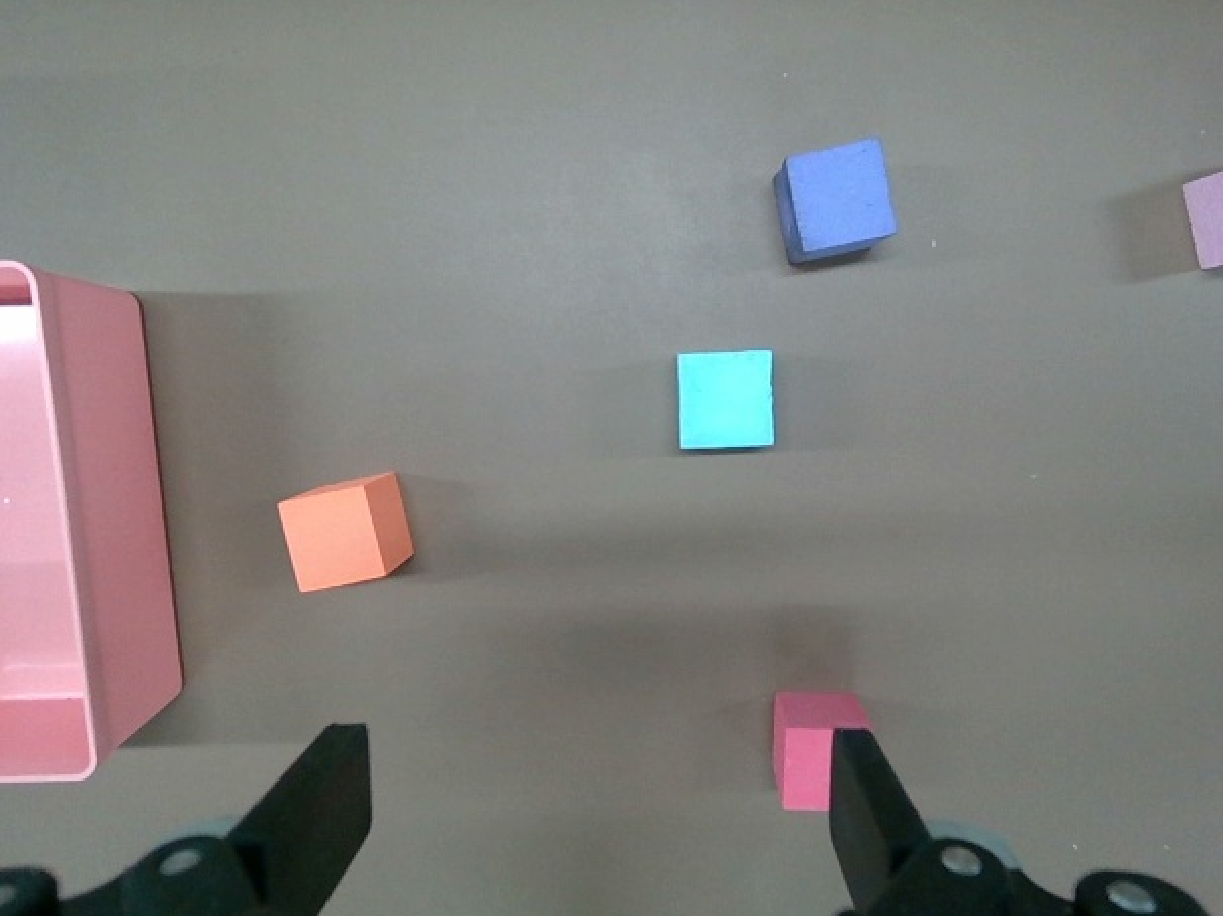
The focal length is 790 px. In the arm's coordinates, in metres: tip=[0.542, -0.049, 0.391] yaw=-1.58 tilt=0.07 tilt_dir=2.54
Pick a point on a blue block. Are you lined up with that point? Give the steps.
Blue block: pixel (833, 189)
Where the gripper would land: (660, 455)
Offset right in the image ~ 0.109 m
Offset up in the image ~ 0.172 m
Image right, in the arm's axes = (cos(yaw), sin(yaw)) = (cos(-1.58), sin(-1.58)) = (-0.009, -1.000)
Image up, in the arm's axes = (-sin(yaw), cos(yaw)) = (1.000, -0.009)
Move = offset right * image right + offset up * image up = 0.109 * (-0.009, -1.000) + 0.172 * (1.000, -0.009) = (0.171, -0.111) m
New position = tip + move = (0.542, -0.049) + (0.171, -0.111) = (0.713, -0.160) m
Length of the move = sqrt(0.171**2 + (-0.111)**2) = 0.204 m
Lined up (within 0.02 m)? 0.204 >= 0.02, so no
